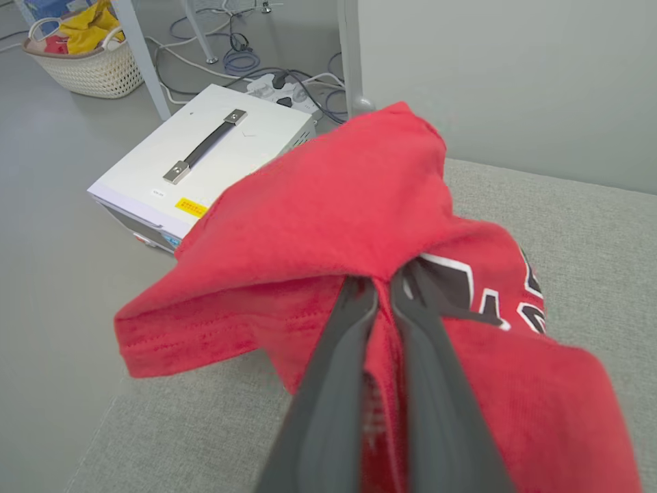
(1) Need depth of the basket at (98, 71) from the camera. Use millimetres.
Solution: Roughly 955 mm.
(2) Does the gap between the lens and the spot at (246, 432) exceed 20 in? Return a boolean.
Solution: false
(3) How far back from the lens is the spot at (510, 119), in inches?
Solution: The camera is 18.2 in from the spot at (510, 119).
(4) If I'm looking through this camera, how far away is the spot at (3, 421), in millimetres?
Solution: Around 611 mm.
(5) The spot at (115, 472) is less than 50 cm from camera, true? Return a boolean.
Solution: true
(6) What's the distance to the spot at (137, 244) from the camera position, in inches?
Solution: It's about 30.2 in away.
